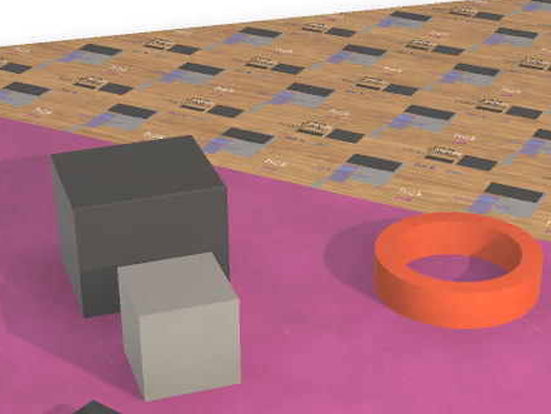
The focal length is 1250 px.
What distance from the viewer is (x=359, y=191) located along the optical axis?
112.55 inches

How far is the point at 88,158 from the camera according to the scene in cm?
75.8

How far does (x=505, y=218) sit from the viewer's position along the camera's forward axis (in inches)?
107.76

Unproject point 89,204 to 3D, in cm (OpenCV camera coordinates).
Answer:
(-10.5, -0.1, 70.2)

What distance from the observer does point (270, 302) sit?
29.35 inches

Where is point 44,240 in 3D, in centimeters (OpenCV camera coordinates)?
(-15.2, 2.2, 81.6)

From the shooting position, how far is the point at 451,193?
112.16 inches

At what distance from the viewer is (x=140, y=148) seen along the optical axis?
770 mm

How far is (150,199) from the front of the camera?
27.94 inches

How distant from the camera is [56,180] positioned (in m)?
0.752
